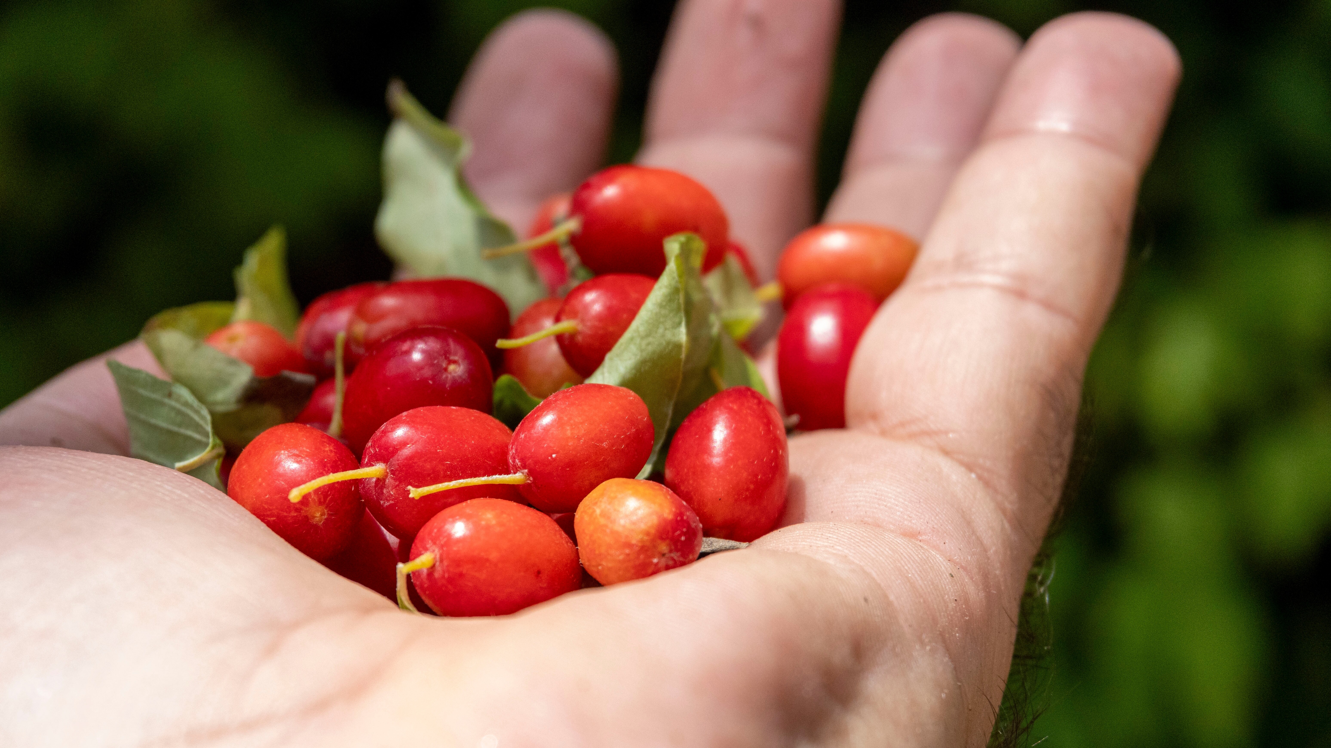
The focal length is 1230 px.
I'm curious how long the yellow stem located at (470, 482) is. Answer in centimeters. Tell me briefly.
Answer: Somewhere around 1.2 cm.
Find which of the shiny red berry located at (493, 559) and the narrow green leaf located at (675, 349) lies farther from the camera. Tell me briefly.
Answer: My answer is the narrow green leaf.
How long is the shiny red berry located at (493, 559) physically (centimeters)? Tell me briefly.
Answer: It comes to about 1.5 cm.
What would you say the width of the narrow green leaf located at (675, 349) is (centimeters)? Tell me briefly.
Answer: About 1.5 cm.
